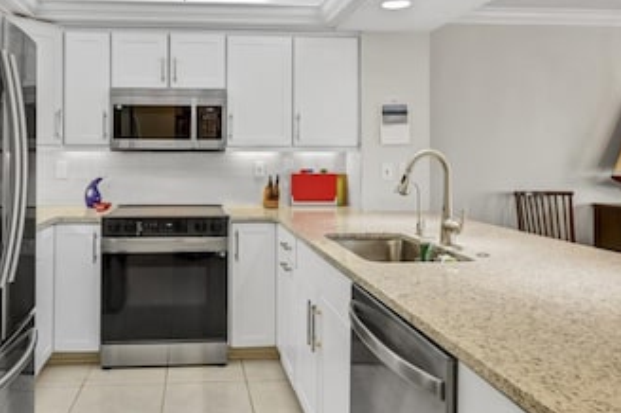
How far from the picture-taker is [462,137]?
4.54 metres

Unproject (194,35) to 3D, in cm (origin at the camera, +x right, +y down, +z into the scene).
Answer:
(-82, -121, 363)

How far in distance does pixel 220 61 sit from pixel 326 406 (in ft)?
7.87

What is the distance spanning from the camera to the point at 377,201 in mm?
4055

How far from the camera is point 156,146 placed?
360 cm

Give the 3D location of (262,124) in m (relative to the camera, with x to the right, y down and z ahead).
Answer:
(-0.36, -0.60, 3.81)

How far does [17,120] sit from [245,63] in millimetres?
2326

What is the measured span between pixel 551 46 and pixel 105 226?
379 centimetres

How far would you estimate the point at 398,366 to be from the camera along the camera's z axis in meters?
1.45

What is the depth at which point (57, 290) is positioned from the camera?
130 inches

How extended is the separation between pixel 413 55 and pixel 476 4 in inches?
29.8

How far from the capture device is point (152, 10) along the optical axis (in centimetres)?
349

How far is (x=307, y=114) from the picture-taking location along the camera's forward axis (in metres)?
3.89

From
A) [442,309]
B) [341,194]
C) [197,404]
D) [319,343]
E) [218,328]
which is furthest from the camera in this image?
[341,194]

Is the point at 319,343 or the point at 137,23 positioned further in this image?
the point at 137,23

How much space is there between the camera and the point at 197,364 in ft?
11.5

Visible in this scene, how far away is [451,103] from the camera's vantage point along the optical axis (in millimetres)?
4492

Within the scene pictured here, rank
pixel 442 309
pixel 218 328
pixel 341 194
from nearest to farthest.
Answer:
pixel 442 309
pixel 218 328
pixel 341 194

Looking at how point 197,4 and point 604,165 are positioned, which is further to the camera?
point 604,165

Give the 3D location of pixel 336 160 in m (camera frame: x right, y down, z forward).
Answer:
(0.18, -0.37, 4.22)

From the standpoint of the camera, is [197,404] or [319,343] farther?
[197,404]

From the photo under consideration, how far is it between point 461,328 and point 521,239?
61.8 inches

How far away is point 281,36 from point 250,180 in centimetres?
111
